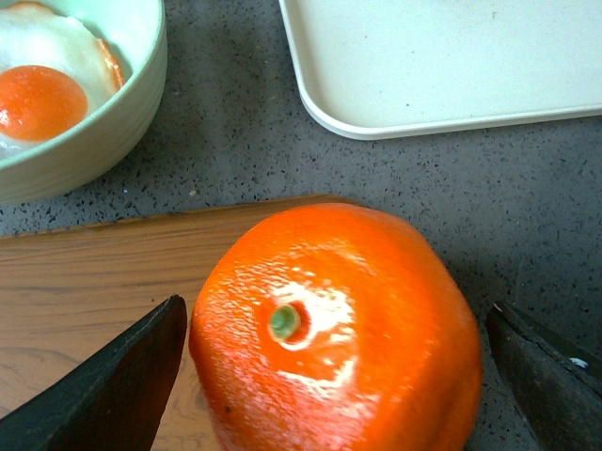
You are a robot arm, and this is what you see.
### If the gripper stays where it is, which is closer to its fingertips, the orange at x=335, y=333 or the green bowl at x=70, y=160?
orange

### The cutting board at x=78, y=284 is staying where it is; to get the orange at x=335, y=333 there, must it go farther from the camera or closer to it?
farther

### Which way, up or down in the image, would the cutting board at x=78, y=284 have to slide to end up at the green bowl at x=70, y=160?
up

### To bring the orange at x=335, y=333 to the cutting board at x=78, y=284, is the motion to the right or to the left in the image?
left

